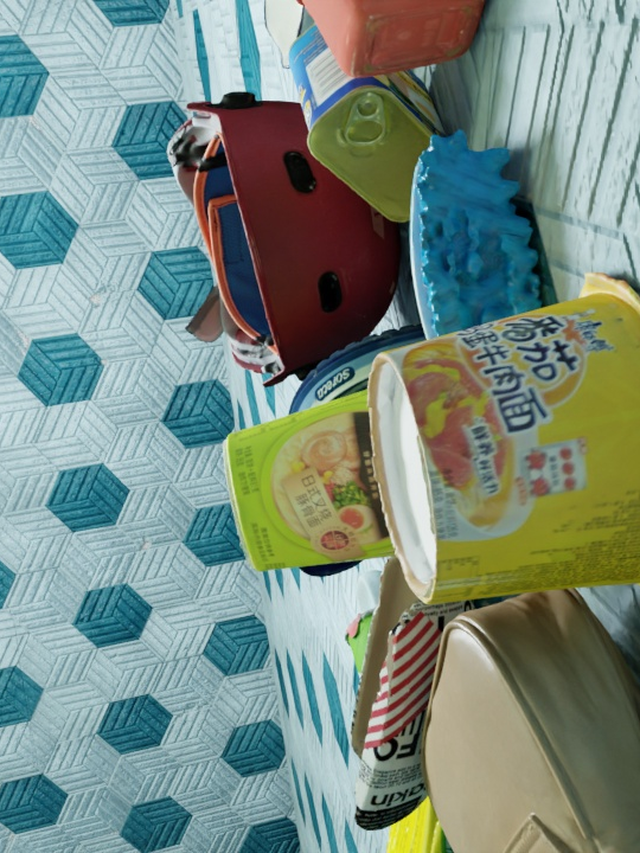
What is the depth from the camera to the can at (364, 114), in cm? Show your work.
Opposite edges: (309, 29), (406, 222)
Real span across the line of sight ≈ 12.8 cm
Span in pixels = sqrt((406 - 309)^2 + (222 - 29)^2) = 216 px
Focal length ≈ 1090 px
Depth = focal length * real span / span in pixels = 1090 * 12.8 / 216 = 64.6 cm
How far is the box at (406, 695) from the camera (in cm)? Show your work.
Opposite edges: (422, 601), (370, 830)
Real span across the line of sight ≈ 14.0 cm
Span in pixels = sqrt((422 - 370)^2 + (830 - 601)^2) = 235 px
Depth = focal length * real span / span in pixels = 1090 * 14.0 / 235 = 64.9 cm
